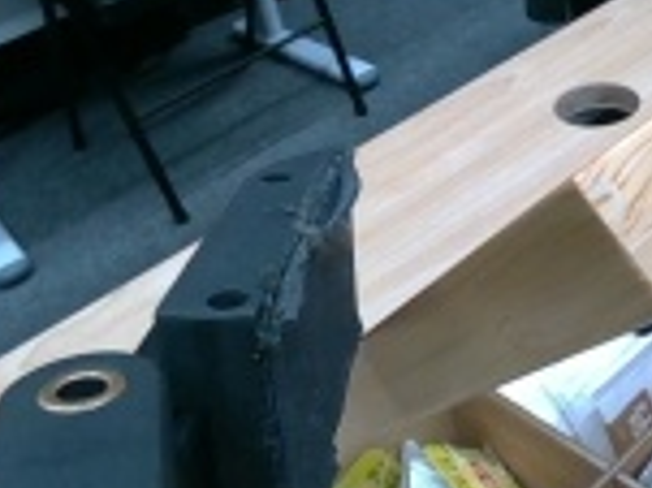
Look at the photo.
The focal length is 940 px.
Q1. Depth ordering question: the spot at pixel x=433, y=438 in front of the spot at pixel x=101, y=274 relative to the camera?
A1. Yes

Q2. Tell me how far into the scene the spot at pixel x=628, y=75 sits, measured from the camera.
A2. 0.54m

Q3. Tell me how far it is between the spot at pixel x=101, y=274 and the spot at pixel x=433, y=438.
A3. 1.48m

Q4. What is the distance between the camera and the spot at pixel x=200, y=209?
A4. 1.82m

Q5. Looking from the camera, how much further away is the spot at pixel x=360, y=105 than the spot at pixel x=576, y=127?
A5. 1.45m

Q6. What's the depth of the spot at pixel x=71, y=248 in this frame?
A6. 1.80m

Q7. Estimate the distance that separates the spot at pixel x=576, y=127 and the spot at pixel x=71, y=248.
A7. 1.42m

